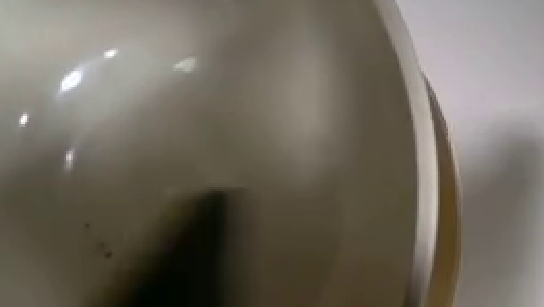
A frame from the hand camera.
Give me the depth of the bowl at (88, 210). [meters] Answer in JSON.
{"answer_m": 0.18}
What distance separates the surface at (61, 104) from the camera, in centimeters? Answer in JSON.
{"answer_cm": 18}
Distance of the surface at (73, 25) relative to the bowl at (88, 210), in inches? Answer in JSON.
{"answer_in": 2}
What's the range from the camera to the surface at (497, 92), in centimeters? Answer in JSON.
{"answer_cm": 18}
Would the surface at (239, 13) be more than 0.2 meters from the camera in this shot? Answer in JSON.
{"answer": false}
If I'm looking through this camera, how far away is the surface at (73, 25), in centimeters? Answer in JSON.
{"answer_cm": 17}
